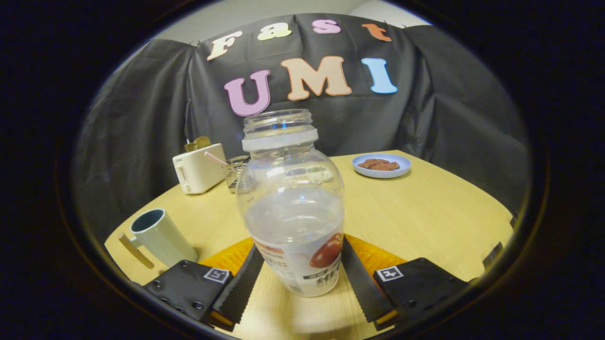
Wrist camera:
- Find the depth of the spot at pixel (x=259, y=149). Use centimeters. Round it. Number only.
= 8
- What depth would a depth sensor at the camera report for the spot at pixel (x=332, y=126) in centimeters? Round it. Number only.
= 73
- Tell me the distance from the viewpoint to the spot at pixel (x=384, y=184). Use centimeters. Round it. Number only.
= 34
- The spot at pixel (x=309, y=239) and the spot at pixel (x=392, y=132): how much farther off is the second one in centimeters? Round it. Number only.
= 58
